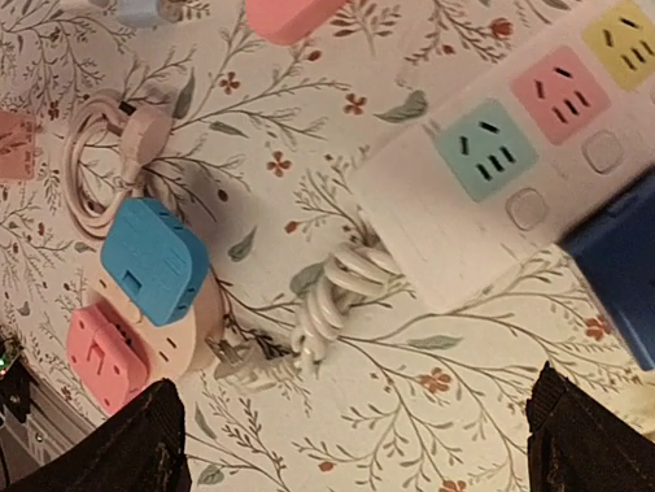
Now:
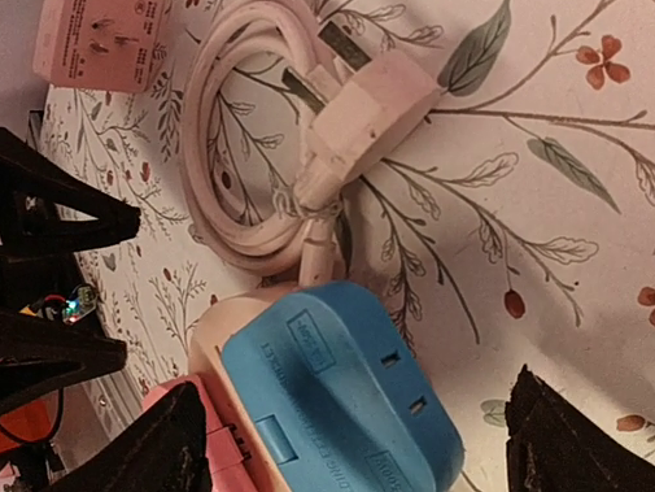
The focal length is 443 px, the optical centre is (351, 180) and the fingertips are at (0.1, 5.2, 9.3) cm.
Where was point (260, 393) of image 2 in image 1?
[119, 261]
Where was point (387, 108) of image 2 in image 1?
[144, 122]
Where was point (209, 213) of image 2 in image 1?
[85, 224]
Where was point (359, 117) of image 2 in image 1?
[134, 130]
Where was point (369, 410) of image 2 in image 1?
[160, 234]
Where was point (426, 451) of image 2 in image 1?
[185, 242]
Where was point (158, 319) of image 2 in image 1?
[66, 324]
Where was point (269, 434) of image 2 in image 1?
[128, 283]
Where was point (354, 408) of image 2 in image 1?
[155, 237]
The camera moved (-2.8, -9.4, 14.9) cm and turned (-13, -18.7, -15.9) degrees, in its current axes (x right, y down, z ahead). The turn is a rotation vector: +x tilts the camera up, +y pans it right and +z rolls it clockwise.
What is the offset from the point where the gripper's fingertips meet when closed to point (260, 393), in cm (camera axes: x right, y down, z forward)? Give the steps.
Same point in image 1: (119, 261)
Lens distortion: large, but it mostly cancels out here
Corrected for the turn = (119, 261) rotated by (13, 18.7, 15.9) degrees = (282, 116)
Shift in y = 116 - 393 = -277 px
Pixels from centre = 116 - 180 = -64 px
Depth = (focal length · move down - pixels from centre · move ahead) / shift = (443 · (-9.4) - (-64) · 14.9) / (-277) = (-4164.2 - (-953.6)) / (-277) = -3210.6 / (-277) = 11.6 cm
Right of the camera ≈ -2.6 cm
Down from the camera ≈ 6.1 cm
Offset = (right, down, depth) - fingertips = (-2.6, 6.1, 11.6) - (0.1, 5.2, 9.3) = (-2.7, 0.9, 2.3) cm
Would closing now pinch that exact spot? no
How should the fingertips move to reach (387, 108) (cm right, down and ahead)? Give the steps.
Same point in image 1: (144, 122)
Lens distortion: too large to triangulate
Depth ≈ 9.7 cm
Right of the camera = (x - centre x) · depth / focal length = (387 - 351) · 9.7 / 443 = 0.8 cm
Down from the camera = (y - centre y) · depth / focal length = (108 - 180) · 9.7 / 443 = -1.6 cm
Offset = (right, down, depth) - fingertips = (0.8, -1.6, 9.7) - (0.1, 5.2, 9.3) = (0.7, -6.8, 0.4) cm
Would closing now pinch that exact spot? no
